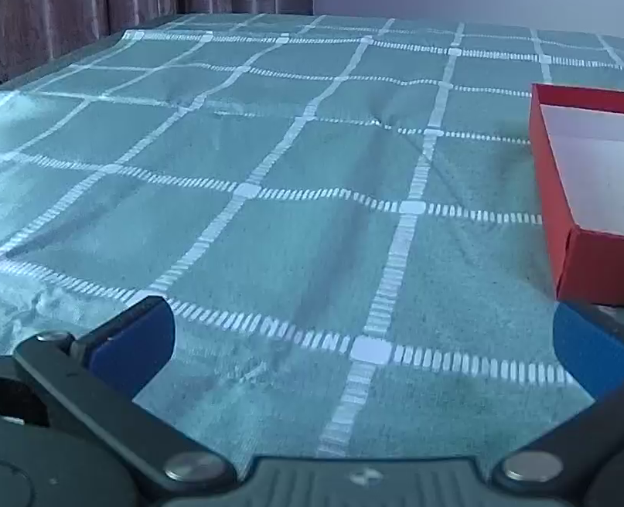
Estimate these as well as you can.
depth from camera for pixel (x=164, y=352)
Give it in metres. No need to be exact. It's 0.14 m away.
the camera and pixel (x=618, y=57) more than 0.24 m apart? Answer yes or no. yes
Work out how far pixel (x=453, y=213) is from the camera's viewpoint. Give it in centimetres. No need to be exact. It's 28 cm away.
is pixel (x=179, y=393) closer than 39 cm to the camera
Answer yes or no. yes
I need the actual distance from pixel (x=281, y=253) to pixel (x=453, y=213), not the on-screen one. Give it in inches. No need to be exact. Approximately 4 in.
